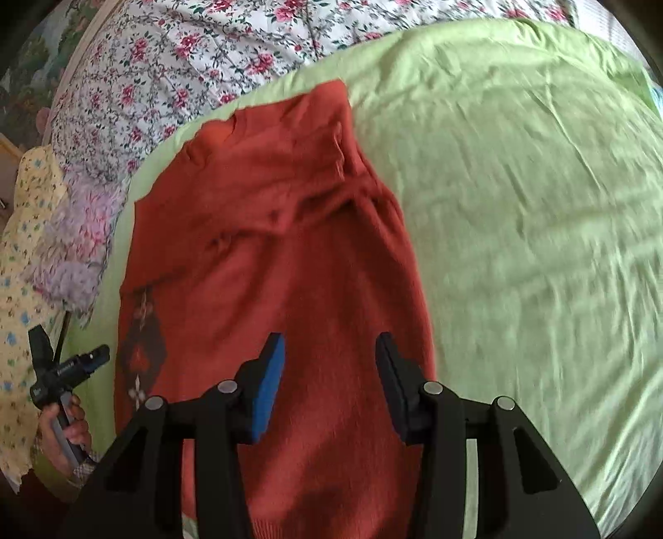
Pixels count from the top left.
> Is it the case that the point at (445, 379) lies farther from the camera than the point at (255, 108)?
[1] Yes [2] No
[2] No
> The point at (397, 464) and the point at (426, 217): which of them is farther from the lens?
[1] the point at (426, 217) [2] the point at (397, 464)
[1] the point at (426, 217)
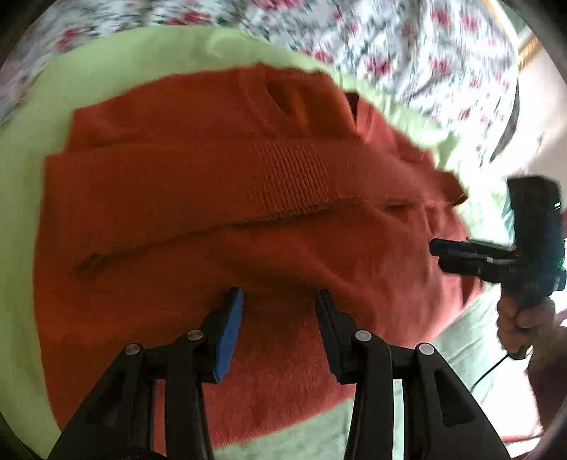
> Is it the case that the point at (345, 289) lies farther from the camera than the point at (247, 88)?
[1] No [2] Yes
[1] No
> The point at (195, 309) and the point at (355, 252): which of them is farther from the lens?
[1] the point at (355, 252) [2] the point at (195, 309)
[1] the point at (355, 252)
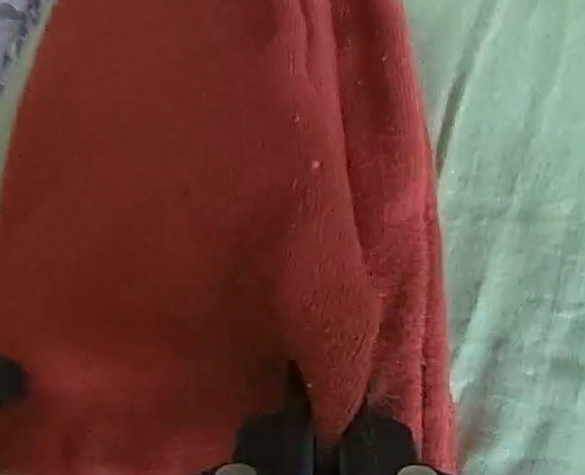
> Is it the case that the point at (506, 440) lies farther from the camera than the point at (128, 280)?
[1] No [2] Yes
[1] No
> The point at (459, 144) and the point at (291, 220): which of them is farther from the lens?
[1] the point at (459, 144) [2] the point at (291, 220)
[1] the point at (459, 144)
